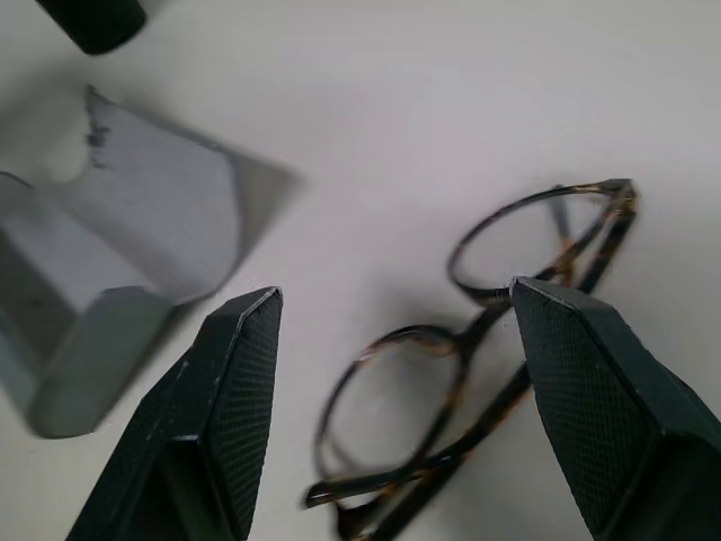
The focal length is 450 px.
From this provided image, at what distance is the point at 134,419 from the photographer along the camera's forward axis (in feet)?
0.200

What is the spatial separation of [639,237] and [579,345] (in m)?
0.084

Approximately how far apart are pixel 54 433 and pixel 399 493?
12.5 cm

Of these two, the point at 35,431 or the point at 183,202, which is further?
the point at 183,202

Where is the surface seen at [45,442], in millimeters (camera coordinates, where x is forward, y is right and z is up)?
(164, -117, -65)

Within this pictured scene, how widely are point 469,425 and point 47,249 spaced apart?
8.77 inches

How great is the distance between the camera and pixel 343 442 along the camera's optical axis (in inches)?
5.24

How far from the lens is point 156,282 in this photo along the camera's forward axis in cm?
18.7

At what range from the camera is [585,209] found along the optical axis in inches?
5.80

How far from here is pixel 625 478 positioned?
6.2cm

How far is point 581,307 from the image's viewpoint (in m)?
0.077

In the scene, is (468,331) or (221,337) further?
(468,331)

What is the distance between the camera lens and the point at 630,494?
0.202 ft

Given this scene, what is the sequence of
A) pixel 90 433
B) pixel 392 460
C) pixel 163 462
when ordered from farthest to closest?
pixel 90 433 → pixel 392 460 → pixel 163 462

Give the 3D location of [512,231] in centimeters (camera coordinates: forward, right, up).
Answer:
(15.2, 5.2, 1.3)

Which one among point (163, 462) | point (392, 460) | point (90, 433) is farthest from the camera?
point (90, 433)

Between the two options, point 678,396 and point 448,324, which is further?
point 448,324

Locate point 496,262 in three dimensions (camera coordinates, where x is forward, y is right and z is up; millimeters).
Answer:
(148, 46, 2)

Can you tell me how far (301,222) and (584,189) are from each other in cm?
10.4

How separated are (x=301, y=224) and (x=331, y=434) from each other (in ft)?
0.273

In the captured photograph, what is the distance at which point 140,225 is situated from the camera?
21.0 centimetres

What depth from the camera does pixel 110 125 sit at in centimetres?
26.3

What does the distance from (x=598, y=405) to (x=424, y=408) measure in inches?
2.70
